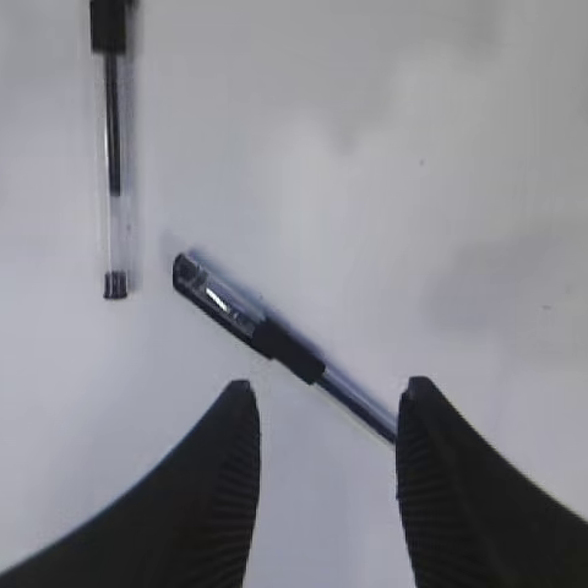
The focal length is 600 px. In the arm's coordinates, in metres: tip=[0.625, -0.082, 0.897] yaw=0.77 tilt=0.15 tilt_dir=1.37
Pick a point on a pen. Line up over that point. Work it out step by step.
Pen: pixel (224, 303)
Spot straight below the gripper: (285, 246)
Gap right in the picture: about -0.023 m
Gap up in the picture: about -0.018 m
Picture right, in the arm's axes = (cos(yaw), sin(yaw)) = (cos(0.77), sin(0.77)) = (0.718, 0.696)
Picture up, in the arm's axes = (-sin(yaw), cos(yaw)) = (-0.696, 0.718)
Move = gap right * picture right + gap up * picture up = -0.023 * (0.718, 0.696) + (-0.018) * (-0.696, 0.718) = (-0.004, -0.029) m
Goal = tip + move = (0.625, -0.082) + (-0.004, -0.029) = (0.621, -0.111) m
Distance to move = sqrt((-0.004)^2 + (-0.029)^2) = 0.029 m
Lined up to begin with (within 0.02 m)? 0.029 >= 0.02, so no
